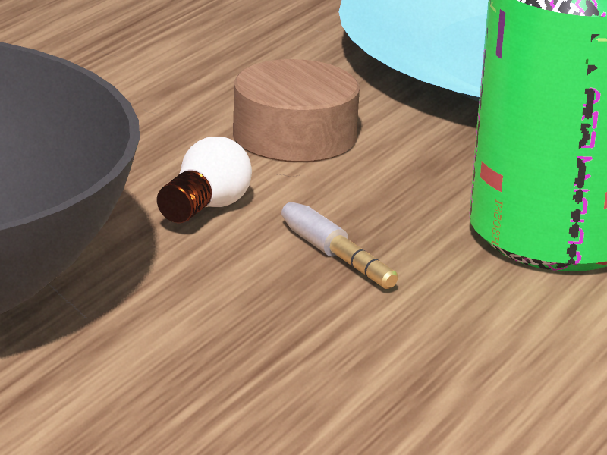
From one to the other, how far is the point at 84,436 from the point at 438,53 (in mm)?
304

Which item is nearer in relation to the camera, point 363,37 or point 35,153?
point 35,153

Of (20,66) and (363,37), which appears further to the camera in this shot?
(363,37)

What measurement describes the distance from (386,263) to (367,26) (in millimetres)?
170

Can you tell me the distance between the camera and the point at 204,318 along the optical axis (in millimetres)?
646

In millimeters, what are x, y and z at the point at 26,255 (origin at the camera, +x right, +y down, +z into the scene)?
(-77, 8, 588)

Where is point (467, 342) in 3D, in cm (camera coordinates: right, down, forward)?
(5.0, 3.5, 64.0)

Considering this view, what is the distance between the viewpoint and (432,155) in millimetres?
759

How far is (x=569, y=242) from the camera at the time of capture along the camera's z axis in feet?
2.206

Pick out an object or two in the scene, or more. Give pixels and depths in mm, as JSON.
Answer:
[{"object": "plug", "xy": [336, 243], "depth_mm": 679}, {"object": "bulb", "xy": [206, 179], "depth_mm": 694}]

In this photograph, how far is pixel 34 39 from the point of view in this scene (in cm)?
84.0

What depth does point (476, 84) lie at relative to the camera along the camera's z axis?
809 mm

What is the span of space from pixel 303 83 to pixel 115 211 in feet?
0.303

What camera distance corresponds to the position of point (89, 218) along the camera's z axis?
60.3 cm

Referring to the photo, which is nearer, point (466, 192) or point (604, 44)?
point (604, 44)

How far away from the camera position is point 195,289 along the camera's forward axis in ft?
2.172

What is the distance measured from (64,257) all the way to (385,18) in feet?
0.895

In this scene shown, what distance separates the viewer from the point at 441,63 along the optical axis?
0.826 m
